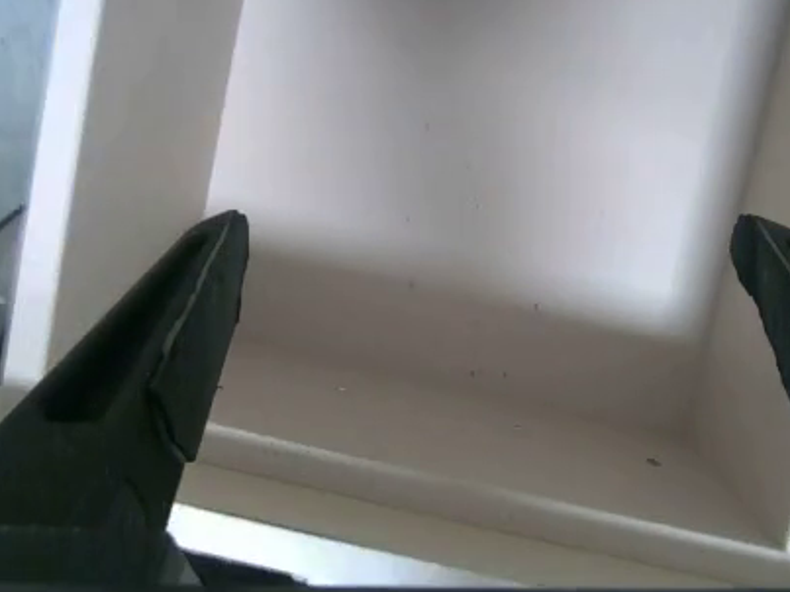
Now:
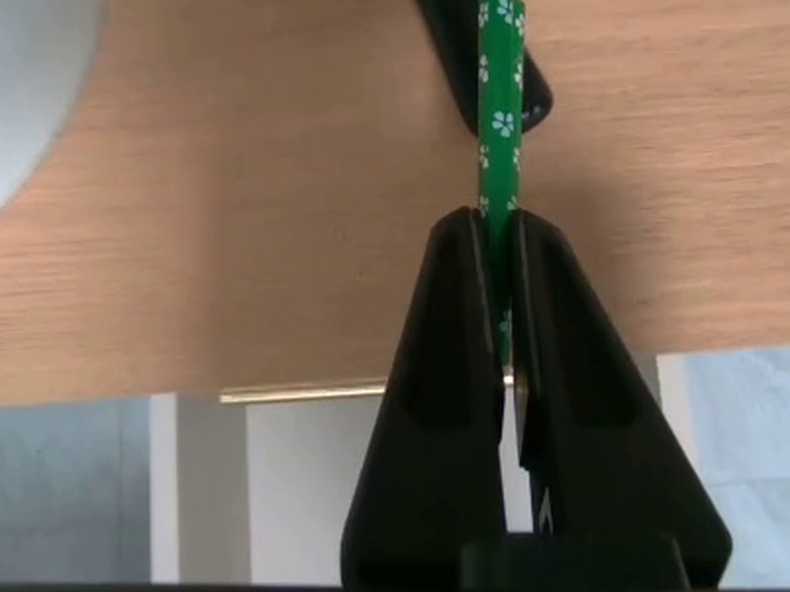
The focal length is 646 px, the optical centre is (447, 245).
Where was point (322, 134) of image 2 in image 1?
out of view
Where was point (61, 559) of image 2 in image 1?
[13, 169]
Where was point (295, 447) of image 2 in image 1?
[310, 0]
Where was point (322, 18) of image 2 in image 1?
out of view
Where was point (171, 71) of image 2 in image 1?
out of view
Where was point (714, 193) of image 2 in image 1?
out of view
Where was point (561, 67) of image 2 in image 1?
out of view
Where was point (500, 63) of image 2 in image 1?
out of view
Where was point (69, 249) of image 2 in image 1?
out of view
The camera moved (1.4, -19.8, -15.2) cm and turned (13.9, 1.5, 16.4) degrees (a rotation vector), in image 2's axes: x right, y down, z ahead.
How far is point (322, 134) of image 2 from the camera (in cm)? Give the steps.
Match in image 1: out of view, so can't triangulate
Estimated depth ≈ 18.0 cm
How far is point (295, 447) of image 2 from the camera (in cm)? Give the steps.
Match in image 1: (310, 0)
Lens distortion: small
Without the rotation = (310, 0) rotated by (-13.9, -1.5, -16.4) degrees = (261, 212)
Disparity in y = 212 - 447 = -235 px
Pixels from centre = 212 - 245 = -33 px
Depth = (focal length * move down - pixels from centre * move ahead) / disparity = (646 * (-19.8) - (-33) * (-15.2)) / (-235) = (-12790.8 - 501.6) / (-235) = -13292.4 / (-235) = 56.6 cm
